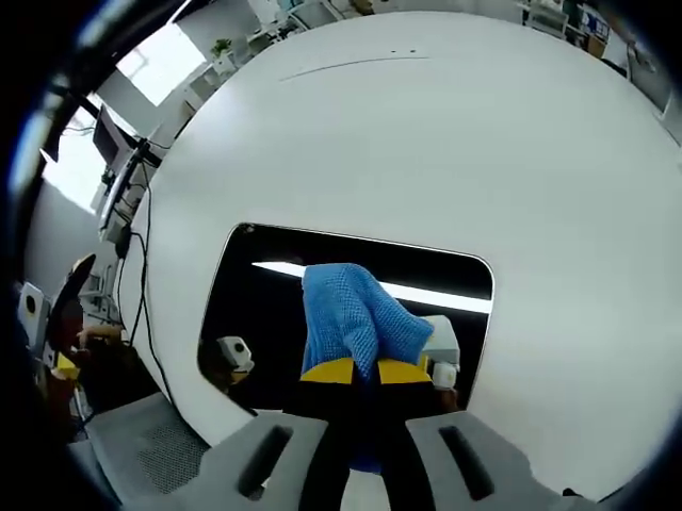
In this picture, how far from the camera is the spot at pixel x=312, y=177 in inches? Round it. Approx. 8 in.
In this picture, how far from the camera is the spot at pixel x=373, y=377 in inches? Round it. Approx. 4 in.
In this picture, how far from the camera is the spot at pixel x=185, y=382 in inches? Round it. Approx. 7 in.
